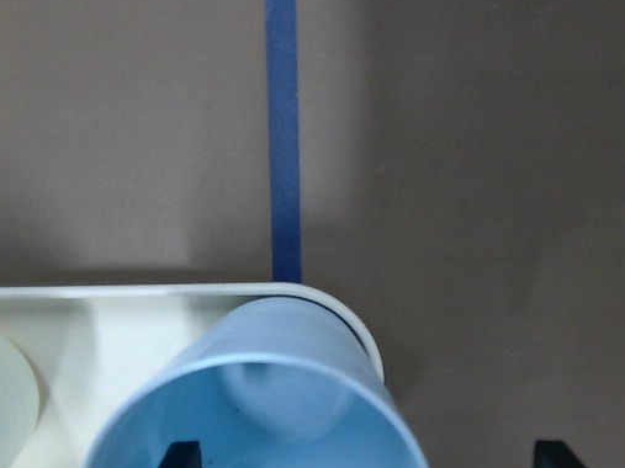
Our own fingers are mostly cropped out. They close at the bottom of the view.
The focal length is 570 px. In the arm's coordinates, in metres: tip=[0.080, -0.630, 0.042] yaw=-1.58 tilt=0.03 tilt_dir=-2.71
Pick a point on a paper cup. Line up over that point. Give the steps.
Paper cup: pixel (313, 459)
Going straight down, the gripper lands at: (367, 424)
Error right in the picture ≈ -0.017 m
Error up in the picture ≈ -0.018 m
Picture right, in the arm's axes = (cos(yaw), sin(yaw)) = (cos(-1.58), sin(-1.58)) = (-0.009, -1.000)
Picture up, in the arm's axes = (-sin(yaw), cos(yaw)) = (1.000, -0.009)
Move = error right × picture right + error up × picture up = -0.017 × (-0.009, -1.000) + (-0.018) × (1.000, -0.009) = (-0.018, 0.017) m
Goal = tip + move = (0.080, -0.630) + (-0.018, 0.017) = (0.062, -0.613) m
Length of the move = √((-0.018)² + 0.017²) = 0.025 m
Lined up before moving (within 0.02 m)? 0.025 ≥ 0.02, so no
